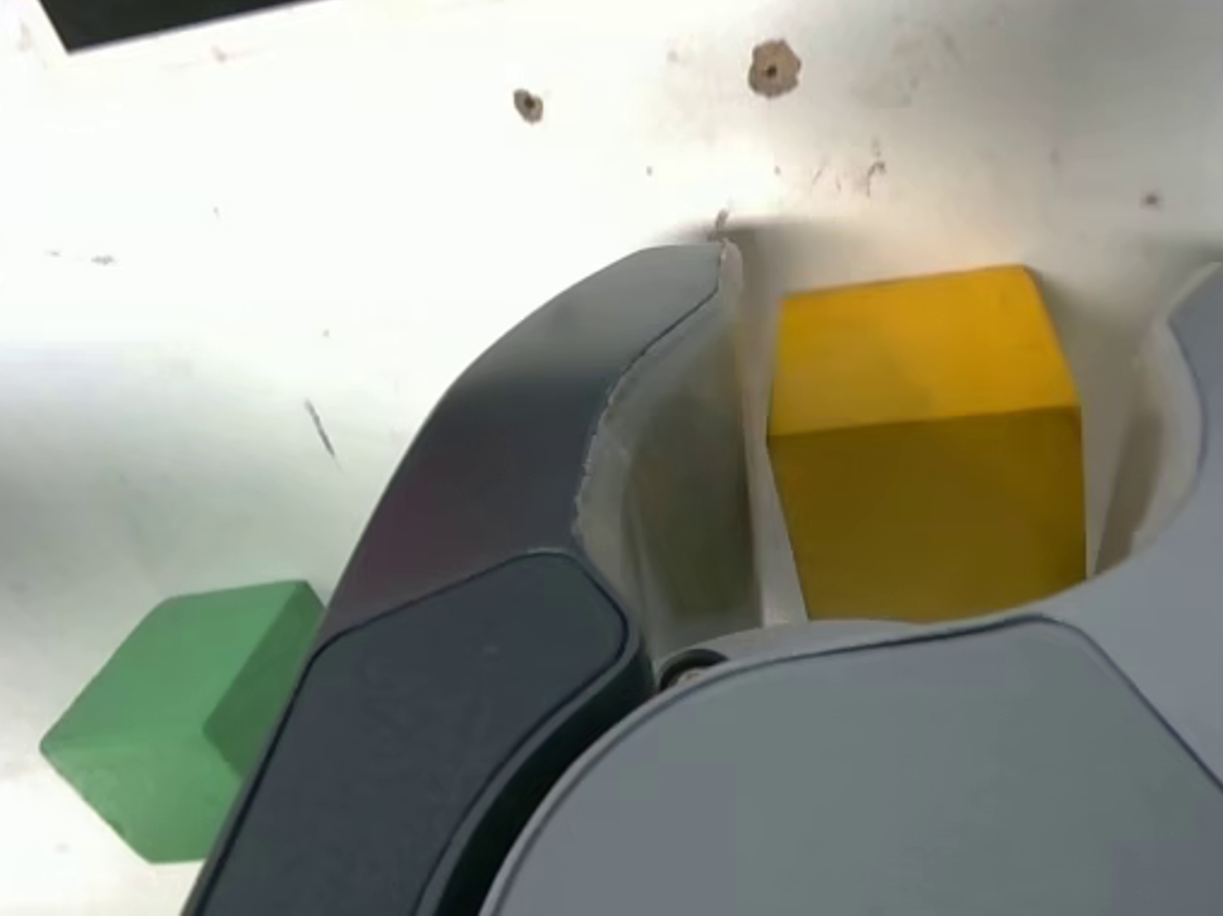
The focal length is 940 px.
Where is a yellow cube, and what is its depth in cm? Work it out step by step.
Location: (923, 429)
Edges: (774, 469), (1079, 430)
Size in pixels = sqrt((1079 - 774)^2 + (469 - 430)^2) = 307 px
True size ≈ 3.9 cm
Depth = focal length * true size / size in pixels = 940 * 3.9 / 307 = 11.9 cm
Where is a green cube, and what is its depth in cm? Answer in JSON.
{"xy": [166, 729], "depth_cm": 17.8}
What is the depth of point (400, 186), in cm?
15.5
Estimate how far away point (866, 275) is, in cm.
15.4
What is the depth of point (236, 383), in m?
0.18
